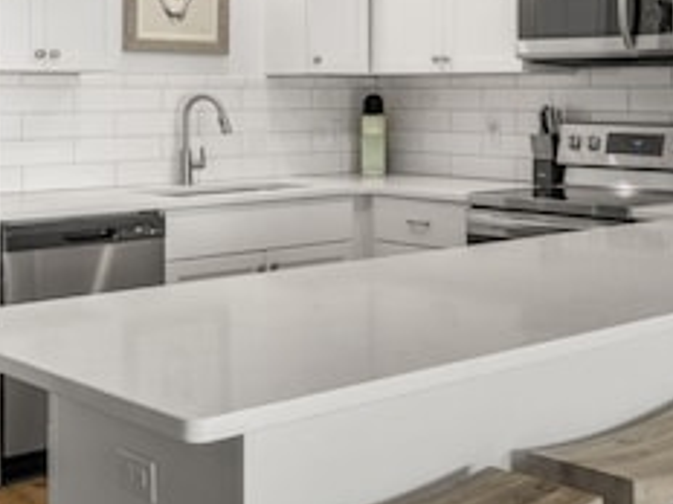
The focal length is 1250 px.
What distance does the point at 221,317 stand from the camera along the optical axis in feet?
7.33

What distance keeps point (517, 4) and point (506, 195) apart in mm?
759

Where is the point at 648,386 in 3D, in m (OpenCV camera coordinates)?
(0.63, 0.27, 2.54)

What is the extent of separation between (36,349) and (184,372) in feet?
0.92

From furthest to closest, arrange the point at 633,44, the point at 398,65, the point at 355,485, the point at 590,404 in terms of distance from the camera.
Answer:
1. the point at 398,65
2. the point at 633,44
3. the point at 590,404
4. the point at 355,485

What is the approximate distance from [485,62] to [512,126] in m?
0.45

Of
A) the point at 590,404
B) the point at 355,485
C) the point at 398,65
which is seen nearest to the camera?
the point at 355,485

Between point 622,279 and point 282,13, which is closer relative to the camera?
point 622,279

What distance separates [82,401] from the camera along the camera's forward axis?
1.79 meters

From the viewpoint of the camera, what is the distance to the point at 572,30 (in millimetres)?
4512

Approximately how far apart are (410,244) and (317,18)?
3.53 ft

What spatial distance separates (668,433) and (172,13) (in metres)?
3.37

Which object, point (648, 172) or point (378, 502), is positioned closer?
point (378, 502)

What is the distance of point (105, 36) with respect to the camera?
477 centimetres

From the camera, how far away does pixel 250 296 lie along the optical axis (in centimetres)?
243

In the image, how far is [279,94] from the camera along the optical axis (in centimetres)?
566

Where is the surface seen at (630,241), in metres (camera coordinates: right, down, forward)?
(0.74, -0.03, 3.12)

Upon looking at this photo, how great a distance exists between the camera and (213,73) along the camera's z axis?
5.35 m

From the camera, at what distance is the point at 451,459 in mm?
2183

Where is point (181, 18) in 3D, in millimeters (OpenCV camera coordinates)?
(-646, -974, 5155)

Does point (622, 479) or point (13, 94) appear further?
point (13, 94)

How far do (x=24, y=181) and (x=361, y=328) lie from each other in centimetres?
311

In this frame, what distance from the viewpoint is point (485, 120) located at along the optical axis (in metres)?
5.47
